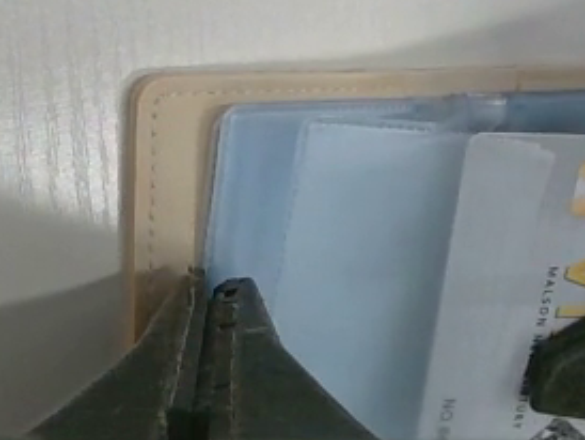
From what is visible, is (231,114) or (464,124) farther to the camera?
(464,124)

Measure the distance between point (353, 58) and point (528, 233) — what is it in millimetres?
48

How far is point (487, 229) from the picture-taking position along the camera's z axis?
0.541 ft

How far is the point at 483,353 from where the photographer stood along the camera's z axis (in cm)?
17.5

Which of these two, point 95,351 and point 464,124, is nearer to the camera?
point 95,351

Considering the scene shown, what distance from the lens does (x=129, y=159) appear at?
0.138 m

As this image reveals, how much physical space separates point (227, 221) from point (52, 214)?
0.105ft

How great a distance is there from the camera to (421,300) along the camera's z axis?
184mm

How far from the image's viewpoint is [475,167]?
0.526ft

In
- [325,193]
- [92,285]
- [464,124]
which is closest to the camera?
[92,285]

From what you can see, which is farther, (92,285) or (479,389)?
(479,389)

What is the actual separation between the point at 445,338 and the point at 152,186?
0.071m

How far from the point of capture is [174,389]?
3.64 inches

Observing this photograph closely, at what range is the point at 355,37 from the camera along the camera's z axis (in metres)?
0.164

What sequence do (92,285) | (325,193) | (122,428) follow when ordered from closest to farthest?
(122,428), (92,285), (325,193)

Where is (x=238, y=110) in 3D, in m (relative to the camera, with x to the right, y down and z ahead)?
(-0.010, -0.020, 0.148)

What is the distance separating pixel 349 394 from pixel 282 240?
0.041 metres

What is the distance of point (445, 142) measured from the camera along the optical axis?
0.581 feet

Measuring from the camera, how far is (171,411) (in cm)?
8.6

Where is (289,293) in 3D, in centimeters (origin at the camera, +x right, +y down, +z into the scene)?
(-0.1, 1.4, 16.3)

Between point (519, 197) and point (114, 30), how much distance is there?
82mm

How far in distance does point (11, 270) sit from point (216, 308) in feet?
0.109

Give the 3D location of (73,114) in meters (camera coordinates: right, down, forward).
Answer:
(-0.035, -0.017, 0.130)
